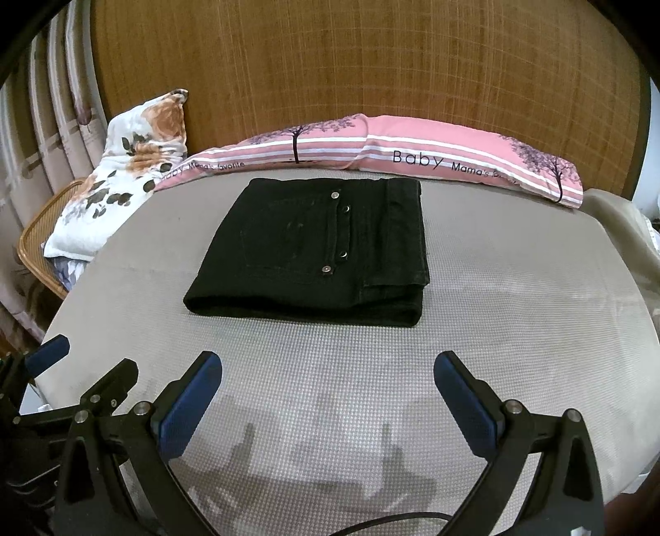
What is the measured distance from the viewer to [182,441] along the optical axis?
2.64 inches

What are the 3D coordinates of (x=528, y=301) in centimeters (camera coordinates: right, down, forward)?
(24.7, 2.6, 24.1)

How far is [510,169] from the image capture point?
368 millimetres

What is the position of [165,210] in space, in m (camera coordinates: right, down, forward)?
(-0.350, -0.151, 0.454)

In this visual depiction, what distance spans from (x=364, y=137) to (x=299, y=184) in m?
0.18

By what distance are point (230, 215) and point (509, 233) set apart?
0.42 metres

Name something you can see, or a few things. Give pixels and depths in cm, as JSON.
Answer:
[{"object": "floral pillow", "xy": [124, 173], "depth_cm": 55.0}, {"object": "woven headboard", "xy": [351, 66], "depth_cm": 44.0}, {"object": "long pink striped pillow", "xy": [392, 153], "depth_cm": 41.2}]

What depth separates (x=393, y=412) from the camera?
186 millimetres

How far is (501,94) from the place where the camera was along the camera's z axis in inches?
14.71

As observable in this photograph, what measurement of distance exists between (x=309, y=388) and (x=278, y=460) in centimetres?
7.0

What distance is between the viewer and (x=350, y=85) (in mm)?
480

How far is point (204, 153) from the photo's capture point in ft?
1.64

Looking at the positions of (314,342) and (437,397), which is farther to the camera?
(314,342)

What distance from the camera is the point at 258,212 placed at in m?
0.32

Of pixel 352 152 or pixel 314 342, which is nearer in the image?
pixel 314 342

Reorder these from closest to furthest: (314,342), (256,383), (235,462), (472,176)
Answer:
(235,462) < (256,383) < (314,342) < (472,176)

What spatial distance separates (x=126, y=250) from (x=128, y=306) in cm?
16.6

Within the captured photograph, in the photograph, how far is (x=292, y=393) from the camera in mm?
204
